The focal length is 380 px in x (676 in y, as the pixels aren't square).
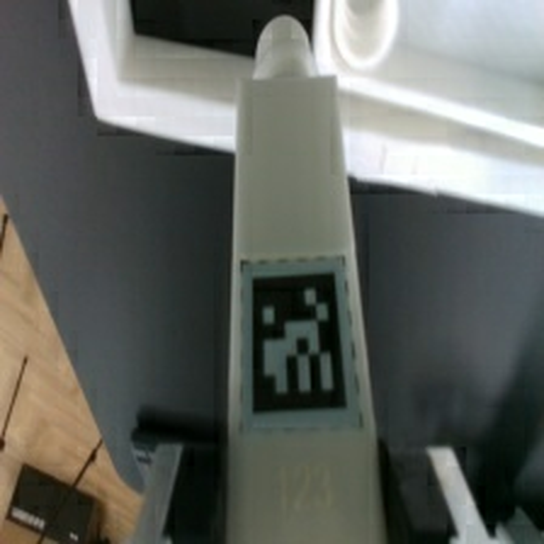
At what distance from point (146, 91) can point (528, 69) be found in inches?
9.08

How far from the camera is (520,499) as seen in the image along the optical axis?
465 millimetres

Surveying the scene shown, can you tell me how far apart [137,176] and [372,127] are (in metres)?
0.190

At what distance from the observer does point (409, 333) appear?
35.6 centimetres

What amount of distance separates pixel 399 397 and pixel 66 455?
6.974ft

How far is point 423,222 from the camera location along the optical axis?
0.293 metres

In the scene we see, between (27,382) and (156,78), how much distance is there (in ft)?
6.216

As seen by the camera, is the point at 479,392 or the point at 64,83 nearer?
the point at 64,83

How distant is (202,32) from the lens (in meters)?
0.249

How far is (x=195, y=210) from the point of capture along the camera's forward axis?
1.054ft

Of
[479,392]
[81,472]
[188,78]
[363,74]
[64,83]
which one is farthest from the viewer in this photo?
[81,472]

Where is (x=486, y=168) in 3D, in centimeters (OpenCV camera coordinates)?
(12.8, -3.4, 23.4)

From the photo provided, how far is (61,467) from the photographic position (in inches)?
83.90

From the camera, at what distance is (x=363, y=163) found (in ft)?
0.800

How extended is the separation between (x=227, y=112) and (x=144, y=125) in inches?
2.22

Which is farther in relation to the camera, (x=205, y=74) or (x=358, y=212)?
(x=358, y=212)

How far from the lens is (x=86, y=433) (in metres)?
1.915

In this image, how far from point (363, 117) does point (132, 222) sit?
21.0cm

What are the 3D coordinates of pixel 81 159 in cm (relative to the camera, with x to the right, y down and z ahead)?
(-15.8, -5.0, 31.2)

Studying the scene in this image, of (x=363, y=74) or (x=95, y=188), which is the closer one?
(x=363, y=74)

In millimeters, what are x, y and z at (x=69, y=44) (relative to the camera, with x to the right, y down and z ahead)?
(-143, -87, 266)

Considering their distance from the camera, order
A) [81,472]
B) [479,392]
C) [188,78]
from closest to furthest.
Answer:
[188,78] → [479,392] → [81,472]

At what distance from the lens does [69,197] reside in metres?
0.335
